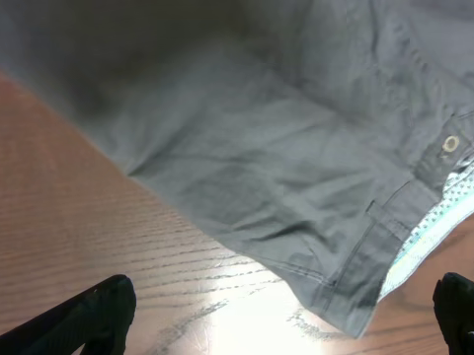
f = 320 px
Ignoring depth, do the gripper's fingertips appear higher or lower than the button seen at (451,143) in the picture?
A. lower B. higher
A
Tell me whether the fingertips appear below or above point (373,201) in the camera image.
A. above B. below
B
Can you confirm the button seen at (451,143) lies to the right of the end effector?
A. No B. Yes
B
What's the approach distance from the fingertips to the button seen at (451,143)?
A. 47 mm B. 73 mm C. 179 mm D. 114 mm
C
